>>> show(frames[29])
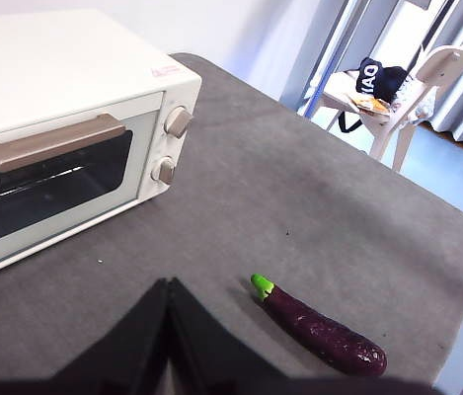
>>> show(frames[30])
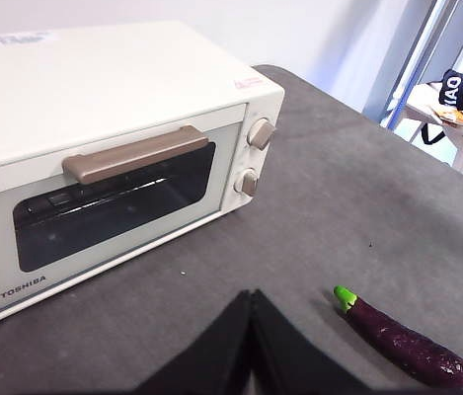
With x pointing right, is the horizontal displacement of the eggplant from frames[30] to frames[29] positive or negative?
negative
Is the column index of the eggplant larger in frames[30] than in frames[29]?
yes
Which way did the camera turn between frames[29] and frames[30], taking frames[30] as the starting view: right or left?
right
